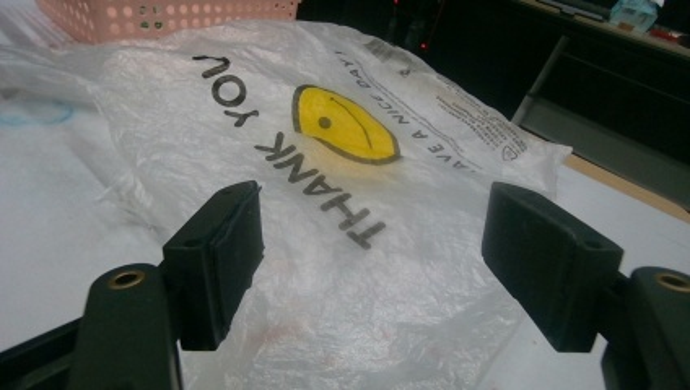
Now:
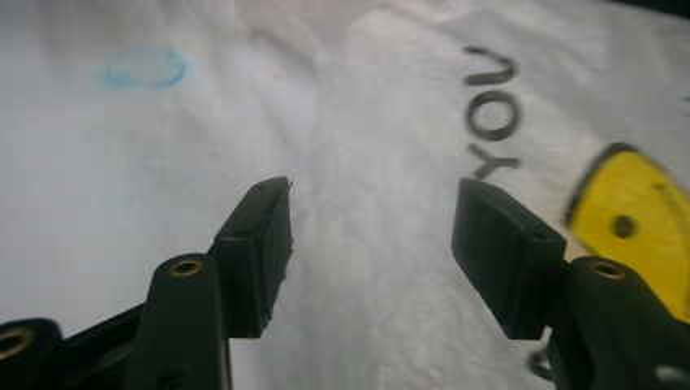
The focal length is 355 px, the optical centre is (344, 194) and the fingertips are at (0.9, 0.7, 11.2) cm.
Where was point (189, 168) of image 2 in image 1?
[86, 169]
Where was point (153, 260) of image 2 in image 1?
[62, 224]
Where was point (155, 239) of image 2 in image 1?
[61, 213]
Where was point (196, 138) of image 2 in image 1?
[89, 151]
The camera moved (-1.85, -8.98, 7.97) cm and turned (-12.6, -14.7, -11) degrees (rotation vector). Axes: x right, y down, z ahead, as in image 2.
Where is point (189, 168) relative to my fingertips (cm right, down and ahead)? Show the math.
Match in image 1: (86, 169)
Lens distortion: small
Corrected for the turn = (86, 169) rotated by (12.6, 14.7, 11) degrees = (212, 60)
Disparity in y = 60 − 168 = -108 px
Pixels from centre = 60 − 194 = -134 px
Depth = (focal length × move down − pixels from centre × move ahead) / disparity = (355 × (-8.98) − (-134) × 7.97) / (-108) = (-3187.9 − (-1067.98)) / (-108) = -2119.92 / (-108) = 19.6 cm
Right of the camera = (x − centre x) × depth / focal length = (189 − 344) × 19.6 / 355 = -8.6 cm
Down from the camera = (y − centre y) × depth / focal length = (168 − 194) × 19.6 / 355 = -1.4 cm
From the fingertips = (right, down, depth) − fingertips = (-8.6, -1.4, 19.6) − (0.9, 0.7, 11.2) = (-9.5, -2.1, 8.4) cm
Would closing now pinch that exact spot? no
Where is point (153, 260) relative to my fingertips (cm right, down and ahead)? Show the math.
Match in image 1: (62, 224)
Lens distortion: small
Corrected for the turn = (62, 224) rotated by (12.6, 14.7, 11) degrees = (190, 107)
Disparity in y = 107 − 260 = -153 px
Pixels from centre = 107 − 194 = -87 px
Depth = (focal length × move down − pixels from centre × move ahead) / disparity = (355 × (-8.98) − (-87) × 7.97) / (-153) = (-3187.9 − (-693.39)) / (-153) = -2494.51 / (-153) = 16.3 cm
Right of the camera = (x − centre x) × depth / focal length = (153 − 344) × 16.3 / 355 = -8.8 cm
Down from the camera = (y − centre y) × depth / focal length = (260 − 194) × 16.3 / 355 = 3.0 cm
From the fingertips = (right, down, depth) − fingertips = (-8.8, 3.0, 16.3) − (0.9, 0.7, 11.2) = (-9.7, 2.3, 5.1) cm
Would closing now pinch that exact spot? no
